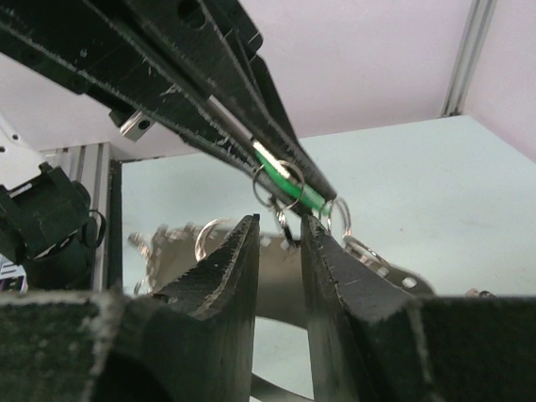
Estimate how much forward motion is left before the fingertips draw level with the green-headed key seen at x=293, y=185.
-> 0.009 meters.
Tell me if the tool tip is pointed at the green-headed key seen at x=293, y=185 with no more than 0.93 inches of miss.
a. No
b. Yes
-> b. Yes
